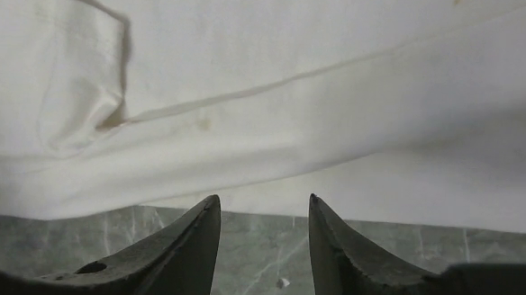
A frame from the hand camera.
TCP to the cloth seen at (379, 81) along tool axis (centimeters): 5.4
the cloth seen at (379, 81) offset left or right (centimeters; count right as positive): 5.4
